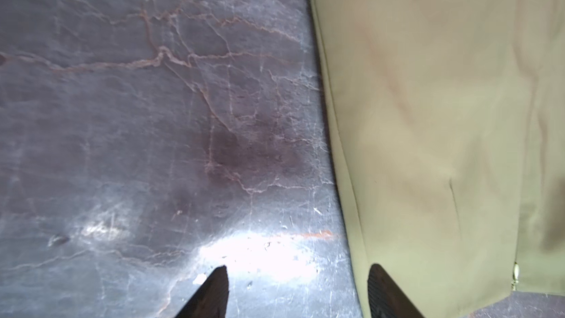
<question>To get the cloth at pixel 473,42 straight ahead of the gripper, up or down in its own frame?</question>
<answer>Up</answer>
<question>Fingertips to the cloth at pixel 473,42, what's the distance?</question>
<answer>Roughly 18.8 cm</answer>
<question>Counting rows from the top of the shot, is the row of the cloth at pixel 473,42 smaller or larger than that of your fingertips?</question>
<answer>Smaller</answer>
